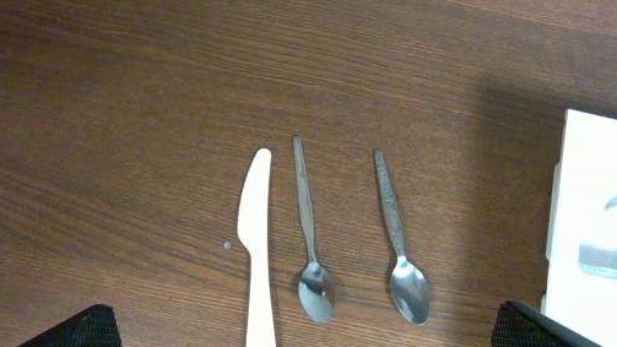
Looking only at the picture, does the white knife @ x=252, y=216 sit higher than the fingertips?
yep
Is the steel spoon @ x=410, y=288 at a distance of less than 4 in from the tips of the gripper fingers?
nope
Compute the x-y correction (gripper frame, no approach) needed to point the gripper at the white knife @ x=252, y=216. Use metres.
0.043 m to the left, then 0.083 m down
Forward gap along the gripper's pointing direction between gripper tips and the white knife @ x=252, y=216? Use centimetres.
about 19.2 cm
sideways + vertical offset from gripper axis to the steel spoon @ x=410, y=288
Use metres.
0.076 m to the right, then 0.128 m down
